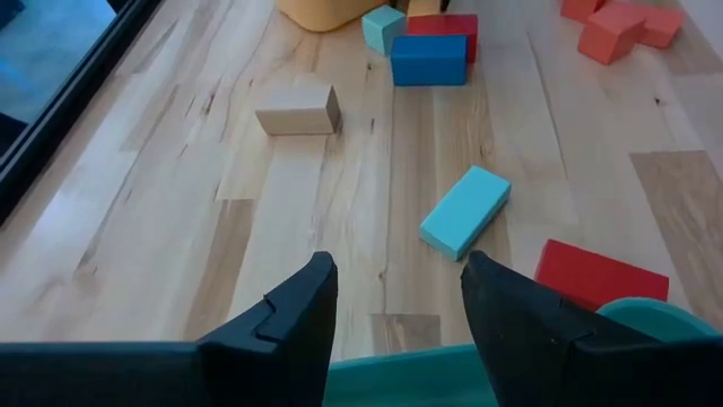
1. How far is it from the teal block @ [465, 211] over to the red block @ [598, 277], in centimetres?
around 7.8 centimetres
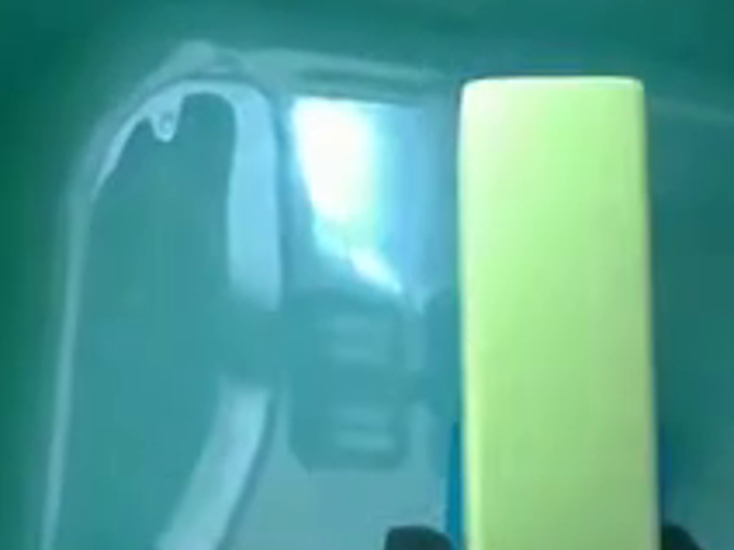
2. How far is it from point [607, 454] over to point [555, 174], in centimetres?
around 2.2 centimetres
